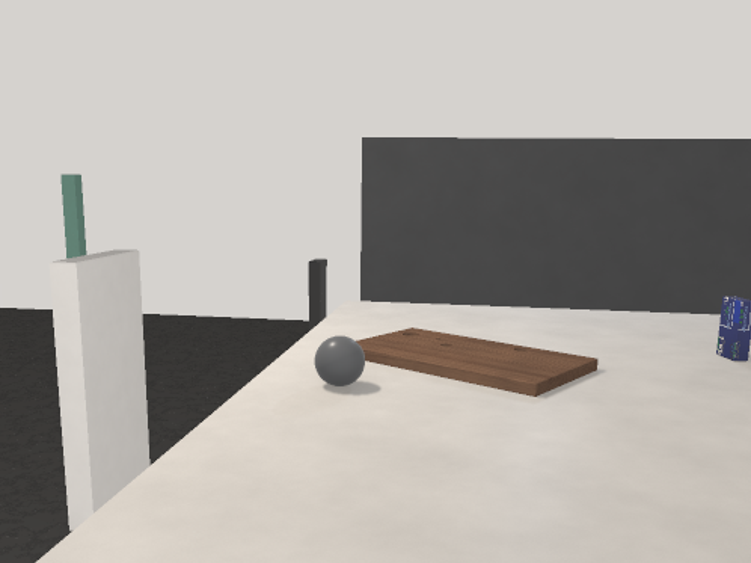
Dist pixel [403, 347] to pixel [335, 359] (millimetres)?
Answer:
126
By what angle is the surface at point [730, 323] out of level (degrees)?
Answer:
90
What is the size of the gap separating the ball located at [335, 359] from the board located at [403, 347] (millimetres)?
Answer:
58
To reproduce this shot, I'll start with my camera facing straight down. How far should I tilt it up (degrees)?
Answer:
82
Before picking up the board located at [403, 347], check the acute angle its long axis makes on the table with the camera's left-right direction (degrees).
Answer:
39
